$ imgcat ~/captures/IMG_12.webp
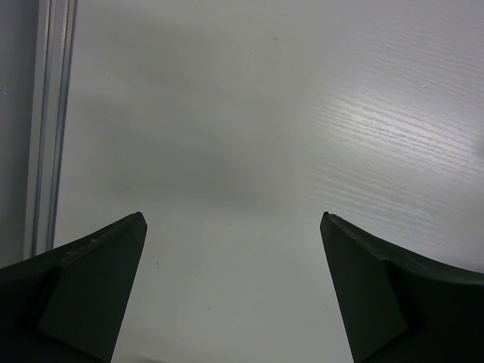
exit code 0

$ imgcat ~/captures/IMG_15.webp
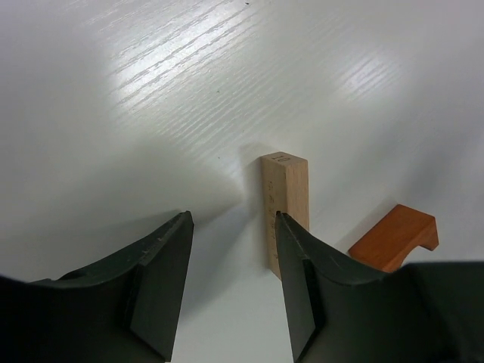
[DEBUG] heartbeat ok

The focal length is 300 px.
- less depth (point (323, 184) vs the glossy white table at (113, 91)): The glossy white table at (113, 91).
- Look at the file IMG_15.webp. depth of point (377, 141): 8 in.
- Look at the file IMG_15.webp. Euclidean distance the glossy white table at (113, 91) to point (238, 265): 4 in.
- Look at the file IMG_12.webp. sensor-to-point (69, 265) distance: 3 in.
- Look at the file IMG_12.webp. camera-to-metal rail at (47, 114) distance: 10 in.
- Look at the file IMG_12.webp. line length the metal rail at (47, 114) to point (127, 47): 4 in.
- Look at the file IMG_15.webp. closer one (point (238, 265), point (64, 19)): Point (64, 19).
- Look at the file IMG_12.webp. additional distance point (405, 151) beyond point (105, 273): 5 in.
